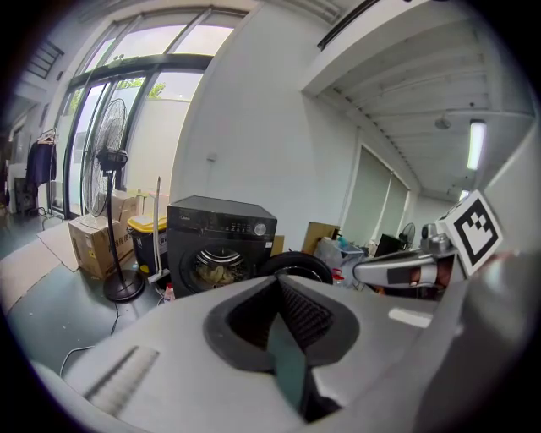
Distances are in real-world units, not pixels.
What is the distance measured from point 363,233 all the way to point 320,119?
2.420 m

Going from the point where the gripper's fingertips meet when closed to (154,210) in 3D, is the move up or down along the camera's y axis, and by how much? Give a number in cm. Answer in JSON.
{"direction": "up", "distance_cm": 9.7}

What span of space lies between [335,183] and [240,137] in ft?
4.498

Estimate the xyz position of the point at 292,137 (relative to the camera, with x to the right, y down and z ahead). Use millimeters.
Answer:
(226, -910, 1325)

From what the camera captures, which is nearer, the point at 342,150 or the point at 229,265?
the point at 229,265

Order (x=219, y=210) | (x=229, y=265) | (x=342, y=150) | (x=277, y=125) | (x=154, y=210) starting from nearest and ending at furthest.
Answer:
(x=219, y=210)
(x=154, y=210)
(x=229, y=265)
(x=277, y=125)
(x=342, y=150)

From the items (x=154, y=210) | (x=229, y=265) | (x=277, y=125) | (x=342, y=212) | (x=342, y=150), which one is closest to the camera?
(x=154, y=210)

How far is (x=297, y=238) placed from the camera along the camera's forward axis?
5.487 ft

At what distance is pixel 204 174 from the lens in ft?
3.707

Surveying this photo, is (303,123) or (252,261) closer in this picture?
(252,261)

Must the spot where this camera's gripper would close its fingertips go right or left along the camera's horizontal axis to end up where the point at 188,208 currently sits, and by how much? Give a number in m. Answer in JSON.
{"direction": "left", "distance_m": 0.410}

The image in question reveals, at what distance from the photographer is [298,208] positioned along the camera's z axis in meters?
1.565

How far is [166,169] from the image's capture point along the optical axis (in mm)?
1176

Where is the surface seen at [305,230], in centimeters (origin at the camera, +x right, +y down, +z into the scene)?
(43.6, 19.4, 168.2)

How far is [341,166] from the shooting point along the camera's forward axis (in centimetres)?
165.5

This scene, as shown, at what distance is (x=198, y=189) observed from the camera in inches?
44.99

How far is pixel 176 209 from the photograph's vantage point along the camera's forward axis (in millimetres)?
519

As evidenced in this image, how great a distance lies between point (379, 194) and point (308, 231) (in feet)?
7.286

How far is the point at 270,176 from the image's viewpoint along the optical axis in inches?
53.16

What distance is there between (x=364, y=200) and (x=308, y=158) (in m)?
1.616

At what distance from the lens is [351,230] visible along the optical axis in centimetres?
225.4

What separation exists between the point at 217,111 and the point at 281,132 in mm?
707

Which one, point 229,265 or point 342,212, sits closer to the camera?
point 229,265

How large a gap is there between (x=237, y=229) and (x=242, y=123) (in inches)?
44.93

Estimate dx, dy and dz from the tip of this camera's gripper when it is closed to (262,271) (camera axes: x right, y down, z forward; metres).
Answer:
(-0.069, 0.261, 0.571)

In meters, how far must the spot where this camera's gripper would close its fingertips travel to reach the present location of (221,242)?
0.582

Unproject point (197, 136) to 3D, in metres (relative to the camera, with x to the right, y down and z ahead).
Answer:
(-0.738, -0.775, 1.013)
